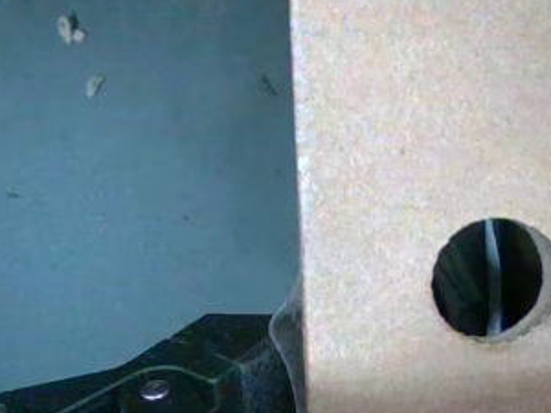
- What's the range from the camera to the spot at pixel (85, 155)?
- 30.3 centimetres
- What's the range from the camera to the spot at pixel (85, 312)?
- 31.3 centimetres
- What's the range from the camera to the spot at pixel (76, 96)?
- 30.0 centimetres
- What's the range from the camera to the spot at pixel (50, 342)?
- 31.5 centimetres
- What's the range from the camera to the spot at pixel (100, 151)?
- 30.3 centimetres
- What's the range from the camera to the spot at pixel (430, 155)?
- 11.7 centimetres
